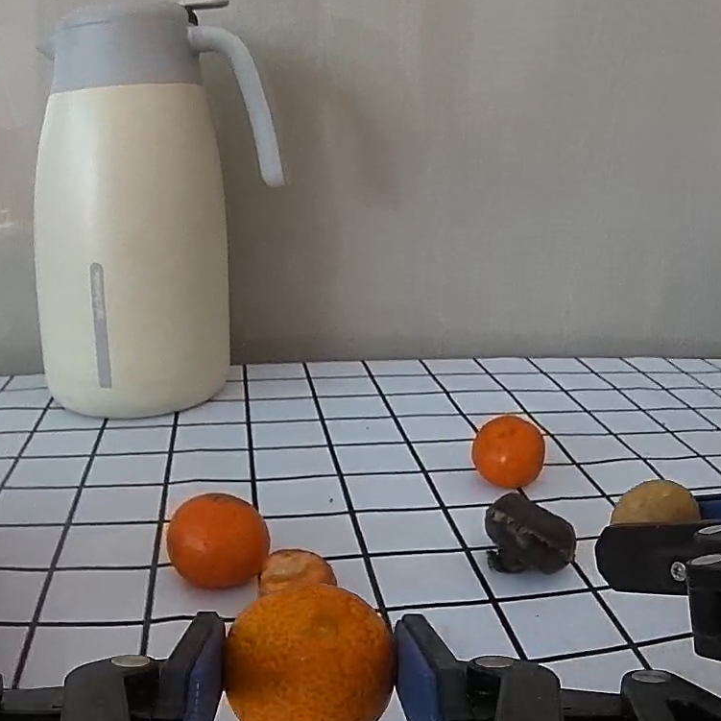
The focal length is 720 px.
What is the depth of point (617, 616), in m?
0.28
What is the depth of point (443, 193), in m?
0.56
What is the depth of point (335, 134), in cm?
53.1
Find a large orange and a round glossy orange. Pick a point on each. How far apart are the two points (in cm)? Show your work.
Large orange: pixel (309, 655), depth ≈ 13.6 cm
Round glossy orange: pixel (218, 538), depth ≈ 28.5 cm
Gap in the image plane ≈ 3.7 cm
Depth gap = 28.5 - 13.6 = 14.9 cm
Straight-line distance = √(gap in the image plane² + depth gap²) = √(3.7² + 14.9²) = 15.4 cm
